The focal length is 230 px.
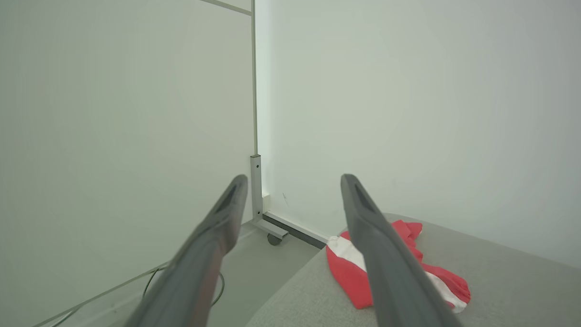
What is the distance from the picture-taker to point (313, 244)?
0.99m

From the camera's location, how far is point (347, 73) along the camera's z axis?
77.7 cm

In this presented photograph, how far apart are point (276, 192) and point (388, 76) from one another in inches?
25.62

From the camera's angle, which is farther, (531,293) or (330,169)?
(330,169)

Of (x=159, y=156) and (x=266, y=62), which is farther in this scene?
(x=266, y=62)

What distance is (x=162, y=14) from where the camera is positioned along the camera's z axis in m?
0.62

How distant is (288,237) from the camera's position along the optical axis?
1057 mm

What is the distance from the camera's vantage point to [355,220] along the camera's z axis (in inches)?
3.44

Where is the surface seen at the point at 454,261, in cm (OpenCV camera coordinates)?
(29.2, 17.3, 39.5)

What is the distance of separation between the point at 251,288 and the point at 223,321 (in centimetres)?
14.1

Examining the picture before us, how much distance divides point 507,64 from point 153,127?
90.7 centimetres

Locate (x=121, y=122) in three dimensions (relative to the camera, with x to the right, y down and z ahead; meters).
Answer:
(-0.433, -0.104, 0.588)

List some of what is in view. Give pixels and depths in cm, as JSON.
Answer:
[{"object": "garment", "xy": [347, 275], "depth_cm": 35.6}]

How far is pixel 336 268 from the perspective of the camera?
381mm

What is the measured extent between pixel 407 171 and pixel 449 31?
379mm

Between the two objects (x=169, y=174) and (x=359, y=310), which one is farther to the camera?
(x=169, y=174)

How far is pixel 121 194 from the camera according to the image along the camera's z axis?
0.61 metres

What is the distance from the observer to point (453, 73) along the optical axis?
59.5cm
